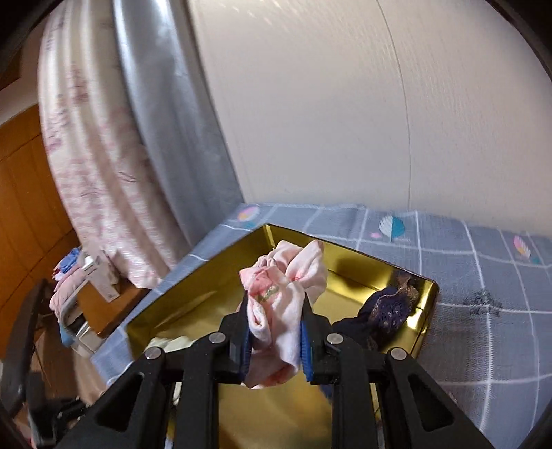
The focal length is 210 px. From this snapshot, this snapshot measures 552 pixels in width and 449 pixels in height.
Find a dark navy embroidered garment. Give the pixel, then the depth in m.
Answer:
[386, 307], 0.185 m

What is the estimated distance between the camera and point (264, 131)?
0.45m

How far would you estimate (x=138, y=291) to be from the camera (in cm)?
69.7

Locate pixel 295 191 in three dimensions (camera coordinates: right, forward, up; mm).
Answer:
(53, 514, 124)

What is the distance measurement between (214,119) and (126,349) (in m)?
0.55

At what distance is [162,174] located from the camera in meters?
0.53

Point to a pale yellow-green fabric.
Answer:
(169, 344)

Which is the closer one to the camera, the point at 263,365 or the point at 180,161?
the point at 263,365

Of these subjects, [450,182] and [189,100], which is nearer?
[450,182]

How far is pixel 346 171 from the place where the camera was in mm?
422

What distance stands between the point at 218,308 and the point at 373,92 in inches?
18.16

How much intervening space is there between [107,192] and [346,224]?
0.74 meters

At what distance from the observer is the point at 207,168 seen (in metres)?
0.56

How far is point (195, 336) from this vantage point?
254mm

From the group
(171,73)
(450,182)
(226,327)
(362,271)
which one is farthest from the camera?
(171,73)

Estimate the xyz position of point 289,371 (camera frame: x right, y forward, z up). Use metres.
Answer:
(0.008, 0.094, -0.066)

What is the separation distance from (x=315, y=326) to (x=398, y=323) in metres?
0.15

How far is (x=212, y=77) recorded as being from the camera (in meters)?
0.40

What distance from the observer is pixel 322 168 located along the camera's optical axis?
1.461ft
